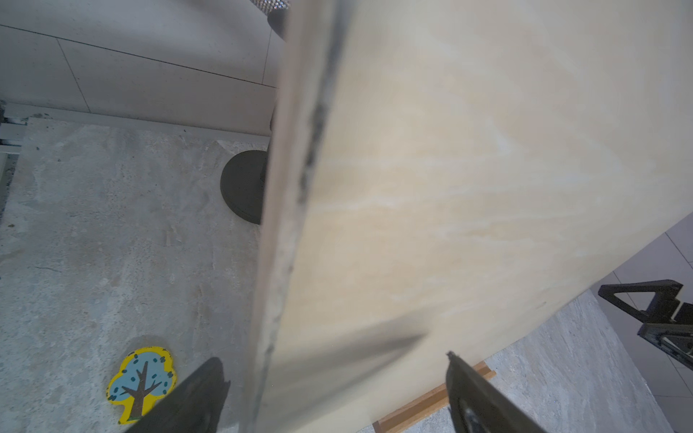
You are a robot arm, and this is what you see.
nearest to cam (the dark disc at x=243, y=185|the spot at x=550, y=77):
spot at x=550, y=77
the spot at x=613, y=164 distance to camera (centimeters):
7.2
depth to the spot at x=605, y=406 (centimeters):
48.1
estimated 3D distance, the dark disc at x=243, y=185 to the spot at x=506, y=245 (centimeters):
31.9
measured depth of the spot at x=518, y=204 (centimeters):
6.3
